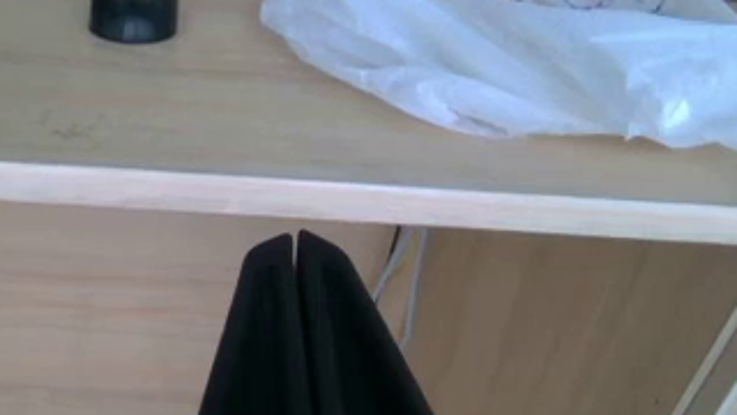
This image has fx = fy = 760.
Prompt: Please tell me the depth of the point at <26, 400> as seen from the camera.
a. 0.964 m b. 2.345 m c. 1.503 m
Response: a

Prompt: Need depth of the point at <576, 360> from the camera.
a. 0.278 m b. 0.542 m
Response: b

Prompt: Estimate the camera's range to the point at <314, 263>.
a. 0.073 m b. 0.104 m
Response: b

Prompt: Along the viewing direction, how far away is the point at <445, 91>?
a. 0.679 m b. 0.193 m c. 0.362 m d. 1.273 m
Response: c

